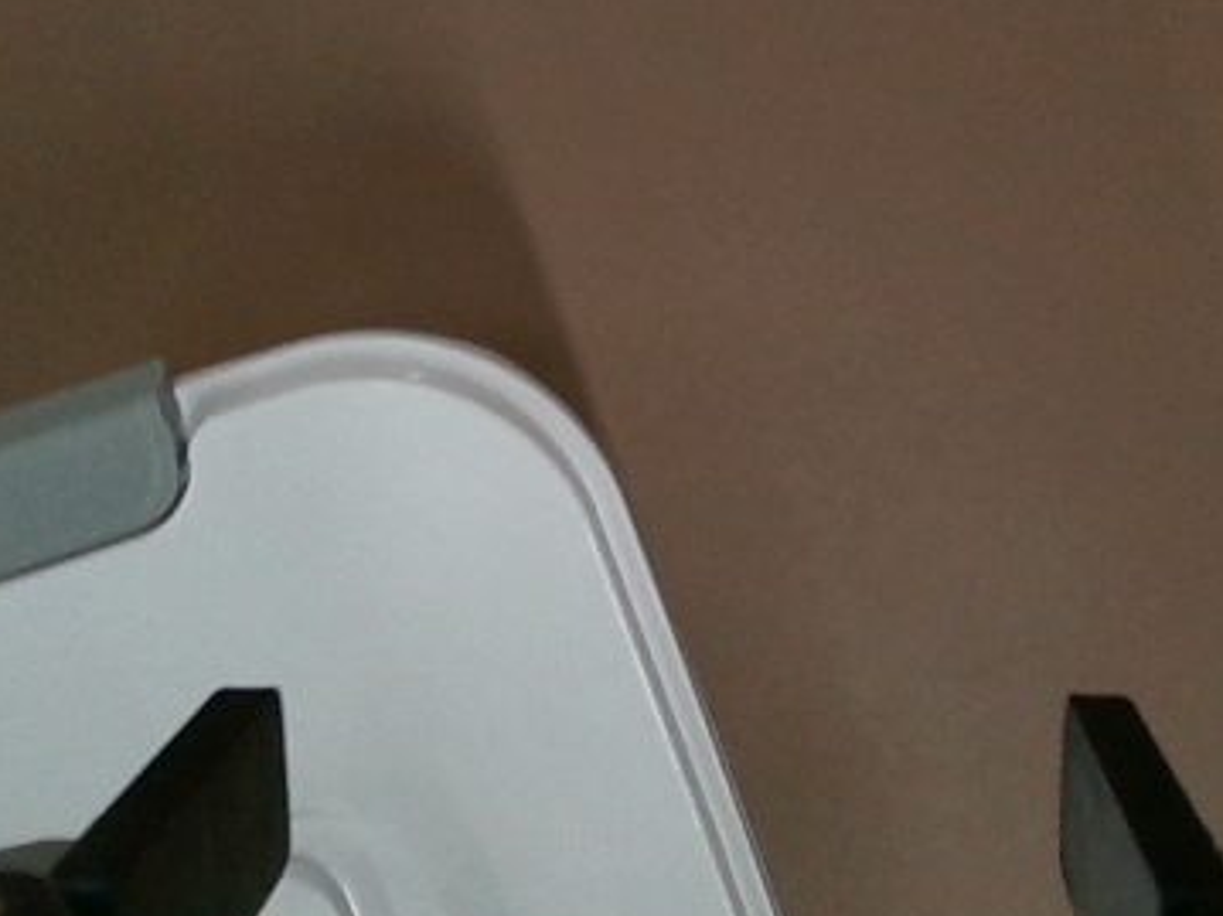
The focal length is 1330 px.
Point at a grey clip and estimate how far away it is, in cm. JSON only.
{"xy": [32, 475], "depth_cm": 28.6}
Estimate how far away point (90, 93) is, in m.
0.431
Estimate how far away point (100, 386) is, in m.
0.296
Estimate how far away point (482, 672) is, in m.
0.307
